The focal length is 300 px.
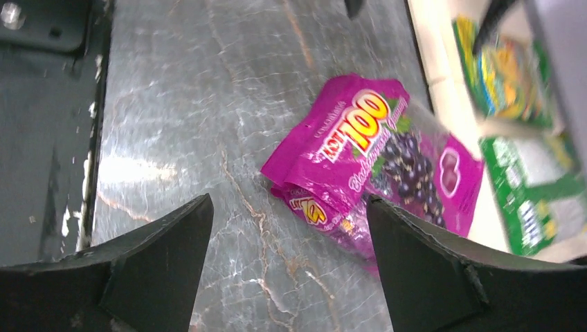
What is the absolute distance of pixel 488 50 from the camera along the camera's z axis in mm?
354

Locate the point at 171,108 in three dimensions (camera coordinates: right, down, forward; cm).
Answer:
(-8.9, -4.3, 22.1)

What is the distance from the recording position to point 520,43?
38.3 centimetres

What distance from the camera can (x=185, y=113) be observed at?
0.735 ft

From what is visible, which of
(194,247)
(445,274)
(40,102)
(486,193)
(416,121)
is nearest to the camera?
(445,274)

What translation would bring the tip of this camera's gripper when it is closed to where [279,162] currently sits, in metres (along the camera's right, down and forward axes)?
(-0.008, -0.020, 0.067)

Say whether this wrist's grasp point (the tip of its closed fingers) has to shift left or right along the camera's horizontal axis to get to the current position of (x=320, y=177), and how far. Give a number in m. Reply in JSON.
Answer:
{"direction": "right", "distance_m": 0.021}

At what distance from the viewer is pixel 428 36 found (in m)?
0.356

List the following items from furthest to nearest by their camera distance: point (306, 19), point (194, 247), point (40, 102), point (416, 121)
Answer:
1. point (306, 19)
2. point (416, 121)
3. point (40, 102)
4. point (194, 247)

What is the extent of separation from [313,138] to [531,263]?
16.3cm

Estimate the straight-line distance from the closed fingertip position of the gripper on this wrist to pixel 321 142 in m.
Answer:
0.076

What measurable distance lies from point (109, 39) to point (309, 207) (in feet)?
0.613

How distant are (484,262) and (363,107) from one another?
0.570 feet

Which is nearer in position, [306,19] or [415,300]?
[415,300]

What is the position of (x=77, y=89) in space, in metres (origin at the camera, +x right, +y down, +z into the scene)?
(-0.141, -0.051, 0.195)

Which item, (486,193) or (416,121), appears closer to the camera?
(416,121)

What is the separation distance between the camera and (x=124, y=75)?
8.32 inches

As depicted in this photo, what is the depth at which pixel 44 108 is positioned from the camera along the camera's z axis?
184 millimetres

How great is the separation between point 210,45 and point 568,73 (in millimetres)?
642

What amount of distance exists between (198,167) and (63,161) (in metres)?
0.081

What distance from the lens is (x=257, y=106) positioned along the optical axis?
253 mm

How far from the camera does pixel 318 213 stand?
203 mm

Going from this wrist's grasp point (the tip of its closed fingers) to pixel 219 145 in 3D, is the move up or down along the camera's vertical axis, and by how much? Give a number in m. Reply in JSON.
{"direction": "up", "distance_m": 0.033}

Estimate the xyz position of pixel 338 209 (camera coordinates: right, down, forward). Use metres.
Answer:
(0.030, 0.028, 0.197)

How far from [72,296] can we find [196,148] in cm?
17.4

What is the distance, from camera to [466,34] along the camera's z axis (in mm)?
364
